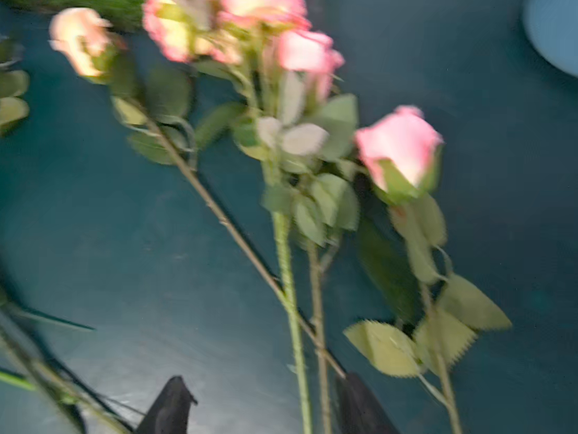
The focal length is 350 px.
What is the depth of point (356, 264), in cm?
26.1
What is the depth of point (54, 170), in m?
0.317
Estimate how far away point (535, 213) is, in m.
0.253
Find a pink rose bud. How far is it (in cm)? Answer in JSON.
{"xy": [404, 139], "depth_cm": 23.7}
